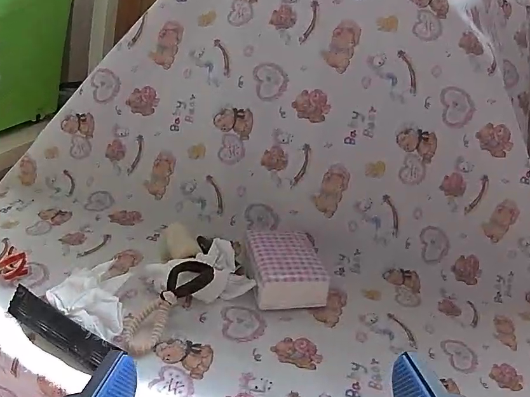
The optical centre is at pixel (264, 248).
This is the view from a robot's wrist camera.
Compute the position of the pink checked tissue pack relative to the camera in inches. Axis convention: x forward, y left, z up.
(10.9, -0.7, -0.6)

